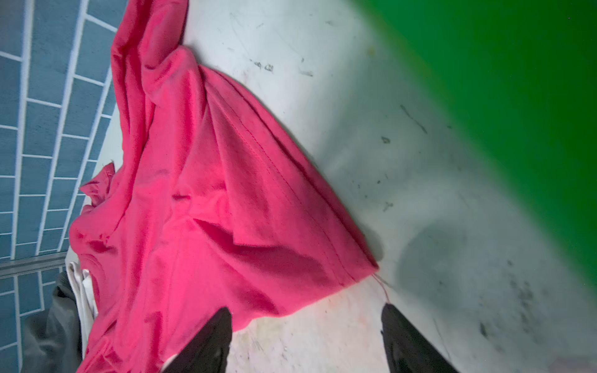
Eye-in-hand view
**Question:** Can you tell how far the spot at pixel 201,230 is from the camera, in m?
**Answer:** 0.181m

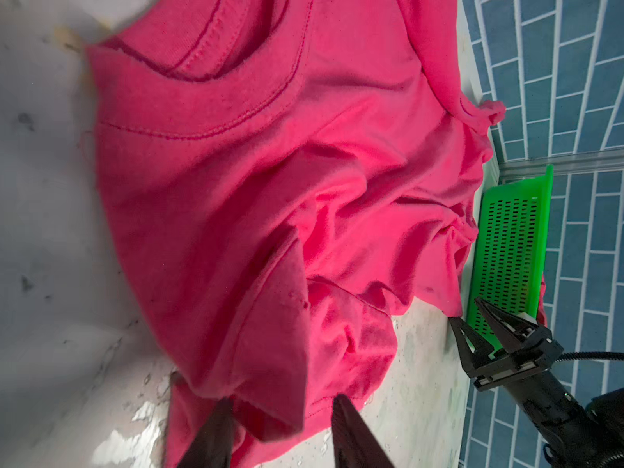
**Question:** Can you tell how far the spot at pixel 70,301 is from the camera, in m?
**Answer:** 0.076m

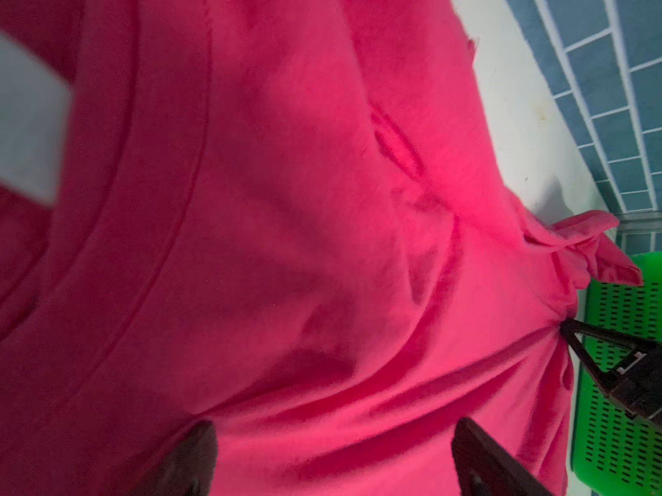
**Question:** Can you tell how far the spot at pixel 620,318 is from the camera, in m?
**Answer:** 0.379m

